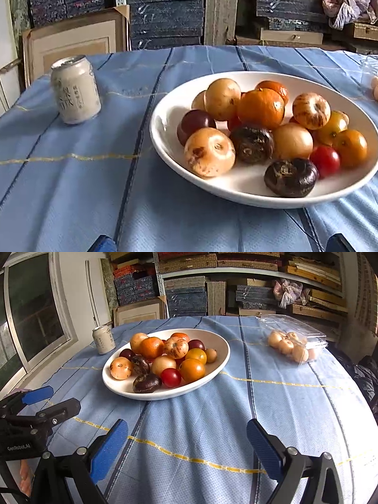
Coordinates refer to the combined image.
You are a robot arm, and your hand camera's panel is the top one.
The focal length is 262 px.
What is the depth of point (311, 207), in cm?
22.5
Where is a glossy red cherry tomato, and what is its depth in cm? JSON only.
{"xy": [325, 161], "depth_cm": 22.9}
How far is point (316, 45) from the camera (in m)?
1.28
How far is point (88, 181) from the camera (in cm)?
24.8
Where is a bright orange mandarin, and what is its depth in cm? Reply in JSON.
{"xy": [260, 108], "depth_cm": 24.2}
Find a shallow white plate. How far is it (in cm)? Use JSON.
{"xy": [370, 167], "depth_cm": 22.4}
